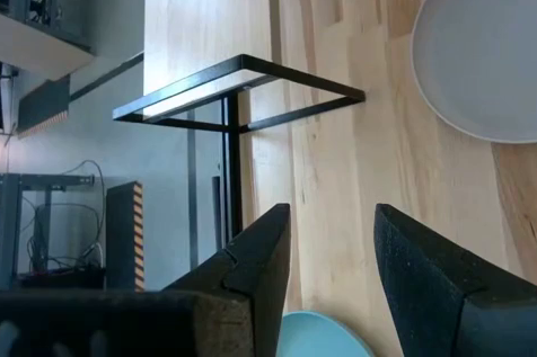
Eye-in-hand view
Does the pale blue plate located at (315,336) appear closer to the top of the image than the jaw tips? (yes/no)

no

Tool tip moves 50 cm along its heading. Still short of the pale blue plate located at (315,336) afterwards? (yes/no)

no

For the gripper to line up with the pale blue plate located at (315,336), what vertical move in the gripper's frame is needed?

27.4 cm down

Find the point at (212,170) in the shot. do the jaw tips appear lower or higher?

lower

